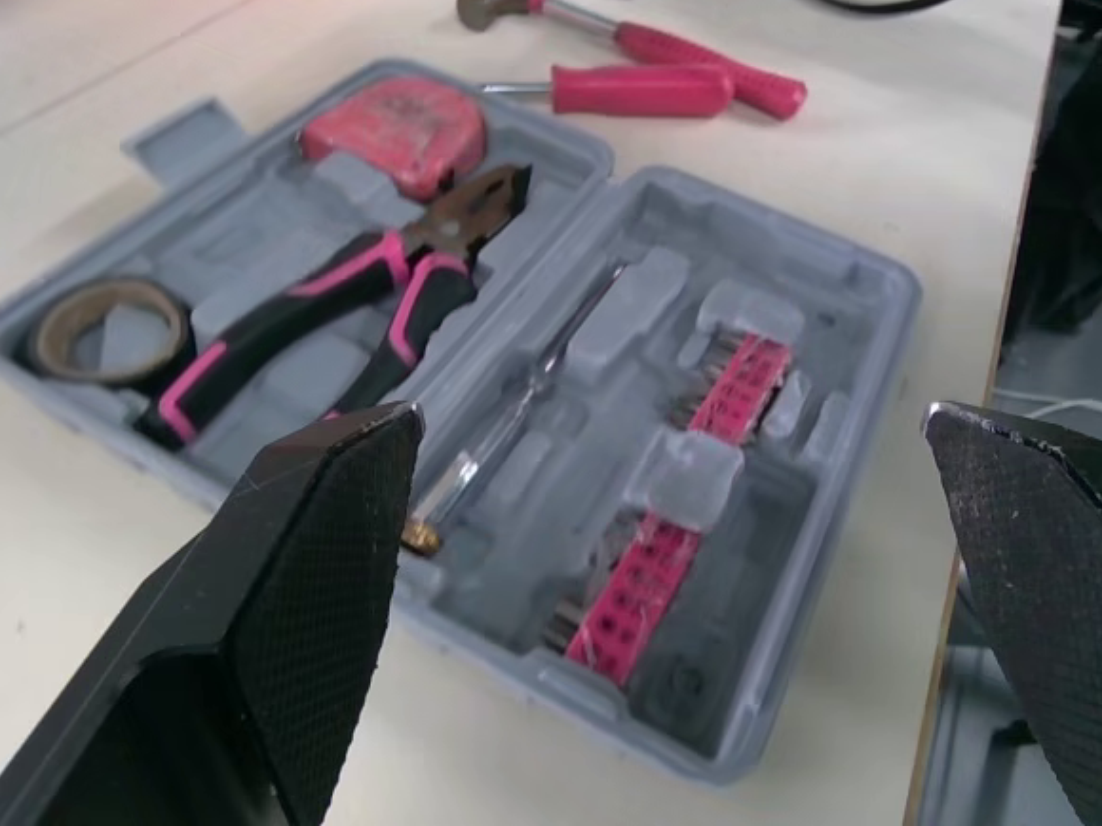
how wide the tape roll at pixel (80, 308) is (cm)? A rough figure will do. 4 centimeters
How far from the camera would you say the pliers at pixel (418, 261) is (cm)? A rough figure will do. 26 centimeters
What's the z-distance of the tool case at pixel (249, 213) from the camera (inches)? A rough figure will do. 10 inches
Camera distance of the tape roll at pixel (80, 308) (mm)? 223 millimeters
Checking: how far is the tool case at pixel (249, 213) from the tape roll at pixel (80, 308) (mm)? 64 millimeters
